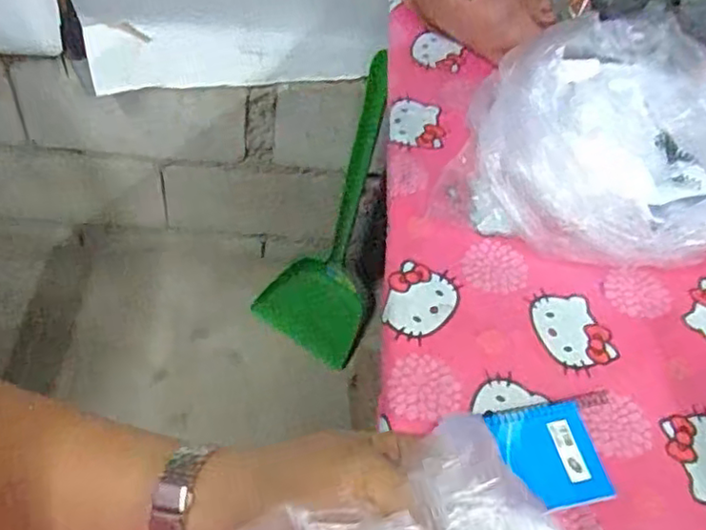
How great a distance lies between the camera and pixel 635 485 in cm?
56.2

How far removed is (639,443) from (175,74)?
0.85 meters

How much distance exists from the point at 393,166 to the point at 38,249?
38.29 inches

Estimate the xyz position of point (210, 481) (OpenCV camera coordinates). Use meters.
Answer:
(-0.057, 0.086, 0.256)

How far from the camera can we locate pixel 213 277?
1388 mm

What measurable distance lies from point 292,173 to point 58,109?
0.44m

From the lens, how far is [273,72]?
105.8cm

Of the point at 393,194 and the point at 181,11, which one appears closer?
the point at 393,194

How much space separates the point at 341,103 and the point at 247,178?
26.0 cm

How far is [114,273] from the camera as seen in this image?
139.2 centimetres

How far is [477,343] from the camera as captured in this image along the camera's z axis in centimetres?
61.3

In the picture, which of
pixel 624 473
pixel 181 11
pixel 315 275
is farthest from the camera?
pixel 315 275

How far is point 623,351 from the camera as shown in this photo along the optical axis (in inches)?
24.91

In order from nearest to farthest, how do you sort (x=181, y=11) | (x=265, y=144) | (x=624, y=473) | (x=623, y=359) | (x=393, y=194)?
(x=624, y=473) → (x=623, y=359) → (x=393, y=194) → (x=181, y=11) → (x=265, y=144)

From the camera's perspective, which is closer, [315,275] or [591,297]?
[591,297]

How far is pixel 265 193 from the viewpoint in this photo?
1.30m

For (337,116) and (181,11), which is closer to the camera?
(181,11)

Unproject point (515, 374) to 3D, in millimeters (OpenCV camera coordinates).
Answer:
(147, 99, 601)

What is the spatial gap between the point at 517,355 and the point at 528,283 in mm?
85

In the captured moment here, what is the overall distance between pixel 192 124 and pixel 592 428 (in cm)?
84.1

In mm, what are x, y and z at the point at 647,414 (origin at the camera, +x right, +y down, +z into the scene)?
(263, 133, 600)

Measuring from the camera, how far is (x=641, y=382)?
61.7 centimetres

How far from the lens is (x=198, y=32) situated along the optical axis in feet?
3.25
